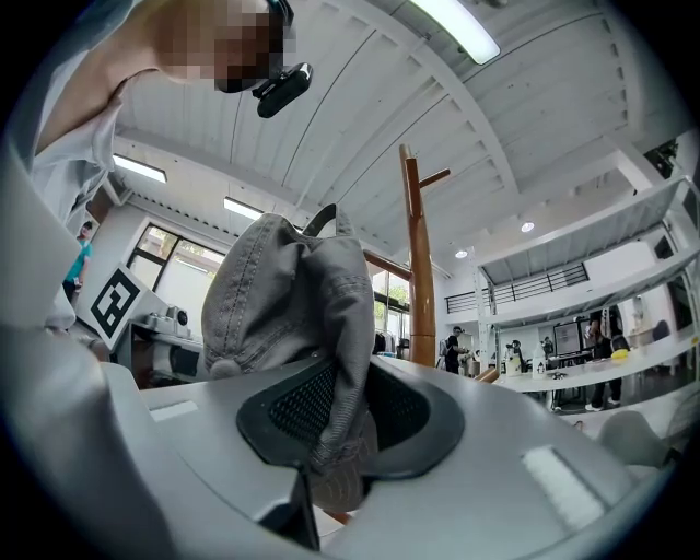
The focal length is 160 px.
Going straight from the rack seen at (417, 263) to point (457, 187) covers 1.98 m.
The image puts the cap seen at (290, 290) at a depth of 0.12 m.
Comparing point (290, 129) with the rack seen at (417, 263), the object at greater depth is point (290, 129).
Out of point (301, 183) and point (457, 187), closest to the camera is point (457, 187).
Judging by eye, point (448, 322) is 6.02 m from the camera.
